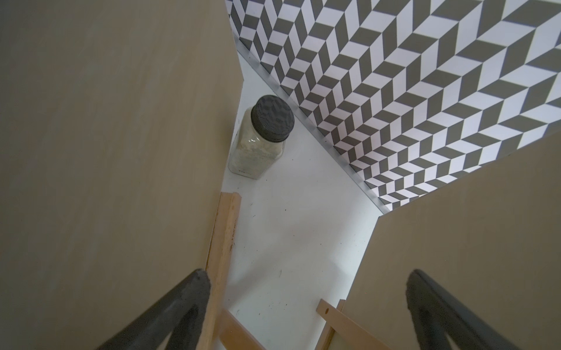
- alignment offset from the gripper axis to the black lid: Left: 2.1 cm / up: 5.3 cm.
- the black lid offset from fingertips along pointing direction: 16.4 cm.
